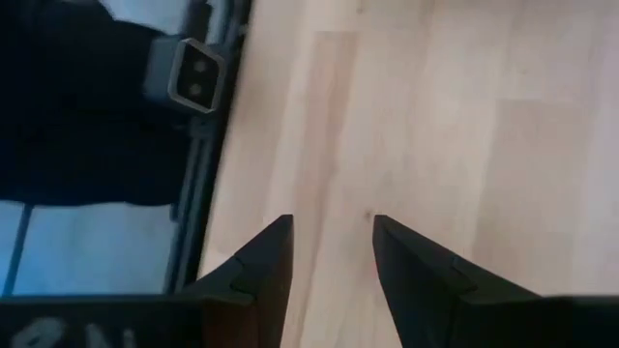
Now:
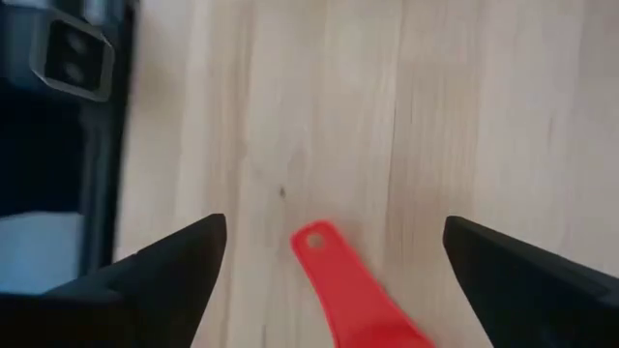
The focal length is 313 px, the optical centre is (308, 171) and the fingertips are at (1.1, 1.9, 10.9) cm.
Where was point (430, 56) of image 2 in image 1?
[534, 97]
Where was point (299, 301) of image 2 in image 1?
[375, 321]
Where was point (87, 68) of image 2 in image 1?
[206, 87]
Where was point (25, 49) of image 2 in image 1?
[166, 74]
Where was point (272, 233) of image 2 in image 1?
[355, 253]
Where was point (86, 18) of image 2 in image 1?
[206, 41]
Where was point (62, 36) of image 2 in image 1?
[190, 60]
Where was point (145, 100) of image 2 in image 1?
[246, 111]
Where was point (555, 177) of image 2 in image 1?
out of view
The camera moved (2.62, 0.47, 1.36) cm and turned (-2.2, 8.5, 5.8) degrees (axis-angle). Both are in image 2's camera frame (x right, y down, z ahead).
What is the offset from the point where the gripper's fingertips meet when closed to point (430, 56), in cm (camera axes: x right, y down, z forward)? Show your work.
In image 1: (534, 97)
Lens distortion: small
With the camera's turn undone = (534, 97) rotated by (2.2, -8.5, -5.8) degrees = (464, 73)
Disparity in x = 464 - 430 = 34 px
Pixels from centre = 464 - 308 = 156 px
Depth = (focal length · move right - pixels from centre · move ahead) / disparity = (313 · 2.62 - 156 · 1.36) / 34 = (820.06 - 212.16) / 34 = 607.9 / 34 = 17.9 cm
Right of the camera = (x - centre x) · depth / focal length = (430 - 308) · 17.9 / 313 = 7.0 cm
Down from the camera = (y - centre y) · depth / focal length = (56 - 171) · 17.9 / 313 = -6.6 cm
Offset = (right, down, depth) - fingertips = (7.0, -6.6, 17.9) - (1.1, 1.9, 10.9) = (5.9, -8.5, 7.0) cm
Between the fingers? no
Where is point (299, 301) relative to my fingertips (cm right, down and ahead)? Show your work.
In image 1: (375, 321)
Lens distortion: small
With the camera's turn undone = (375, 321) rotated by (2.2, -8.5, -5.8) degrees = (340, 298)
Disparity in x = 340 - 299 = 41 px
Pixels from centre = 340 - 308 = 32 px
Depth = (focal length · move right - pixels from centre · move ahead) / disparity = (313 · 2.62 - 32 · 1.36) / 41 = (820.06 - 43.52) / 41 = 776.54 / 41 = 18.9 cm
Right of the camera = (x - centre x) · depth / focal length = (299 - 308) · 18.9 / 313 = -0.5 cm
Down from the camera = (y - centre y) · depth / focal length = (301 - 171) · 18.9 / 313 = 7.8 cm
Offset = (right, down, depth) - fingertips = (-0.5, 7.8, 18.9) - (1.1, 1.9, 10.9) = (-1.6, 5.9, 8.0) cm
Between the fingers? no
